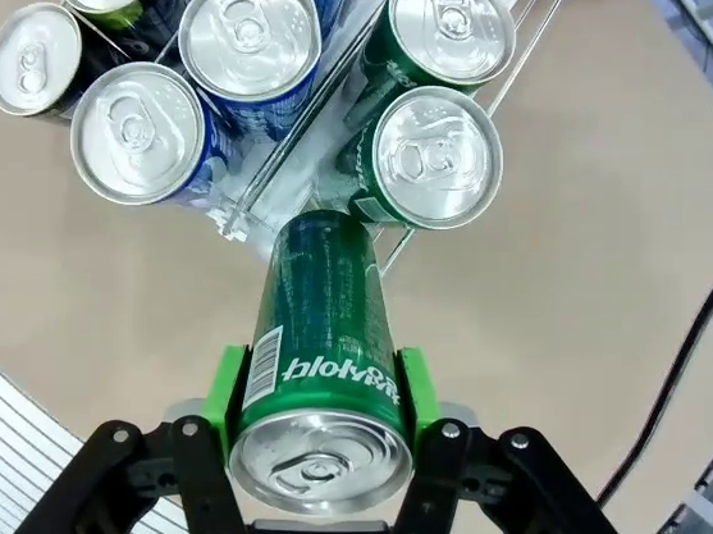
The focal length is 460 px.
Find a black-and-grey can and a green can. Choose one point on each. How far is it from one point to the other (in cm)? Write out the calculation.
Black-and-grey can: pixel (46, 55), depth ~ 16.2 cm
Green can: pixel (321, 450), depth ~ 10.8 cm
Difference across the image ~ 17.6 cm
Depth difference = 16.2 - 10.8 = 5.4 cm
Distance = sqrt(difference across the image**2 + depth difference**2) = sqrt(17.6**2 + 5.4**2) = 18.4 cm
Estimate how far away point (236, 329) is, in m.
0.31
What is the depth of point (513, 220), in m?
0.31
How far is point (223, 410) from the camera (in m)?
0.11
